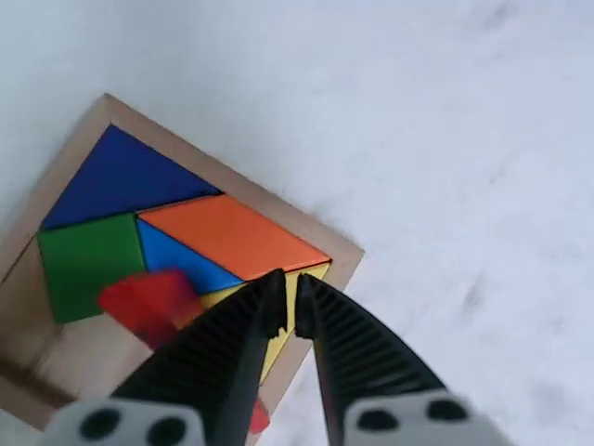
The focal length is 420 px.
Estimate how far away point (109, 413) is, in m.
0.075
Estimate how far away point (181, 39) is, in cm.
19.4
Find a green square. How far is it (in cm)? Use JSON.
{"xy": [87, 265], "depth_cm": 17.5}
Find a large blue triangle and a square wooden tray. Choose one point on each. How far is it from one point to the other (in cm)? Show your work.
Large blue triangle: at (115, 177), depth: about 18.0 cm
Square wooden tray: at (279, 213), depth: about 18.6 cm
Offset across the image: about 7.1 cm
Depth offset = 18.6 - 18.0 = 0.6 cm
Distance = sqrt(offset across the image^2 + depth offset^2) = sqrt(7.1^2 + 0.6^2) = 7.1 cm
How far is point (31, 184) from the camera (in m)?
0.180
